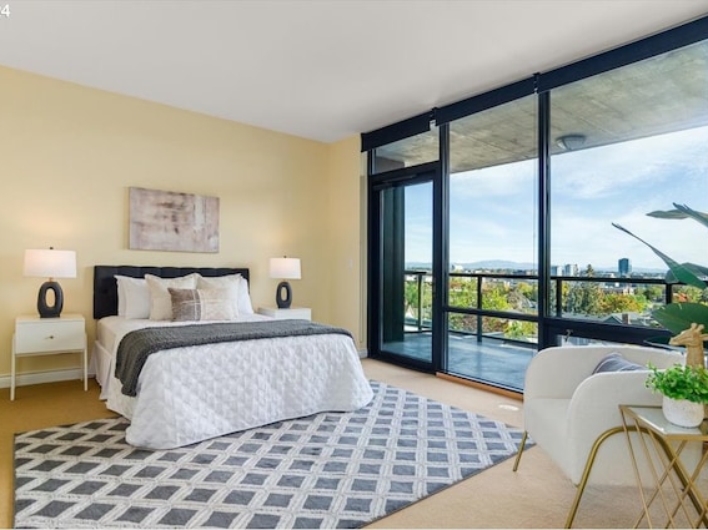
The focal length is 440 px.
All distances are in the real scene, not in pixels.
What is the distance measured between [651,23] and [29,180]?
16.6 ft

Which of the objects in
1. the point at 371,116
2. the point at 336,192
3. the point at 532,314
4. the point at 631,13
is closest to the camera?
the point at 631,13

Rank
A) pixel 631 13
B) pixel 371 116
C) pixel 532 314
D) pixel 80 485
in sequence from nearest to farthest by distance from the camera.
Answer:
pixel 80 485, pixel 631 13, pixel 532 314, pixel 371 116

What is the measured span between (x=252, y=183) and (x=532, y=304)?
11.1 feet

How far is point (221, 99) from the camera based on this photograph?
4448mm

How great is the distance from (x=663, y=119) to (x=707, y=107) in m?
0.25

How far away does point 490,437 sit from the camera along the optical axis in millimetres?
2892

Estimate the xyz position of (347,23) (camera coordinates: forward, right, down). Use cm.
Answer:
(302, -4, -166)

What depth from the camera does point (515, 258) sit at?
402 cm

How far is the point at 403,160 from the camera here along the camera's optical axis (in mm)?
5124

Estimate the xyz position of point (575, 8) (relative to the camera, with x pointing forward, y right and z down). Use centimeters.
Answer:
(283, 142, -165)

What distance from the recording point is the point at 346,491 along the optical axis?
2141mm

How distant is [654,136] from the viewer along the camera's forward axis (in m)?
3.17

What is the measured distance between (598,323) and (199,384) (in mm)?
2926

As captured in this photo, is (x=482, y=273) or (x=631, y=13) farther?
(x=482, y=273)

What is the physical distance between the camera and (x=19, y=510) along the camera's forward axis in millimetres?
1904

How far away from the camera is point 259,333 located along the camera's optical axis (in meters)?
3.11

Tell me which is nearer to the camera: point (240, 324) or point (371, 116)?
point (240, 324)

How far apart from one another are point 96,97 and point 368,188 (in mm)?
3042

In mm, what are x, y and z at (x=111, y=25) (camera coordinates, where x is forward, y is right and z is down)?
(3102, -1705, -1688)

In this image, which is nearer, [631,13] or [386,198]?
[631,13]

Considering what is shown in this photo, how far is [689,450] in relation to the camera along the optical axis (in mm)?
1834

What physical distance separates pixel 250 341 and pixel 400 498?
1444 mm
